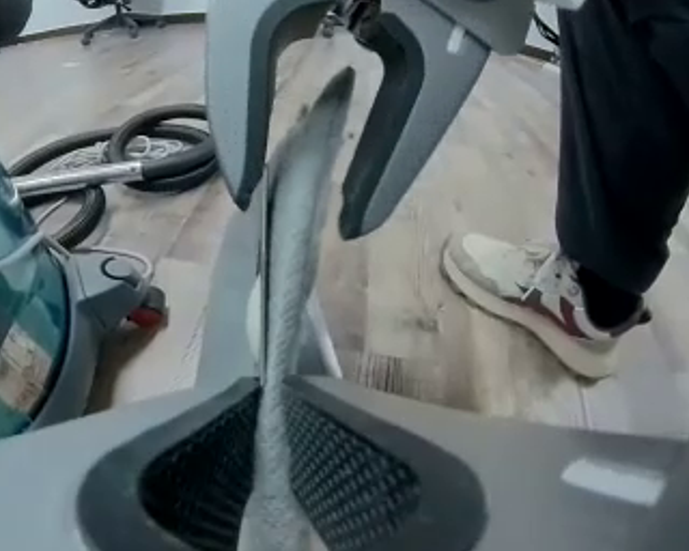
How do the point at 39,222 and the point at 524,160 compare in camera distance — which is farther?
the point at 524,160

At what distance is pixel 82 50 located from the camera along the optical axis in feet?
4.427

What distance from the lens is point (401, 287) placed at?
1.572ft

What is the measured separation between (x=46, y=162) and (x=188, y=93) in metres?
0.556

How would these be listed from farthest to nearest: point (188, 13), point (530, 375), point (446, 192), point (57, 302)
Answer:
point (188, 13)
point (446, 192)
point (530, 375)
point (57, 302)

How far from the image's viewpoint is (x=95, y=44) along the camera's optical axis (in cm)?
145.3

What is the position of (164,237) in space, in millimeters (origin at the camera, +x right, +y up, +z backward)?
(-289, 56, -470)

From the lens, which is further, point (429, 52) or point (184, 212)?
point (184, 212)

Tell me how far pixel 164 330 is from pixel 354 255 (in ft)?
0.962

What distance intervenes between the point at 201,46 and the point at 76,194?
142.5cm

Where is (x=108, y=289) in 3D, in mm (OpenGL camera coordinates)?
(-243, -23, -285)

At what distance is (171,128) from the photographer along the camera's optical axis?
0.627 meters

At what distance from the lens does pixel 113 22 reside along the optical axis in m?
1.650

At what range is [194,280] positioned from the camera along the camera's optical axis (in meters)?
0.430

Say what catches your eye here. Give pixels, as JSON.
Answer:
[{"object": "grey dust bag", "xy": [293, 300]}]

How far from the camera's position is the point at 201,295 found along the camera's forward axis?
417 mm

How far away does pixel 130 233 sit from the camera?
46.1 centimetres

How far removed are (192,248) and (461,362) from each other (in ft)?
1.350
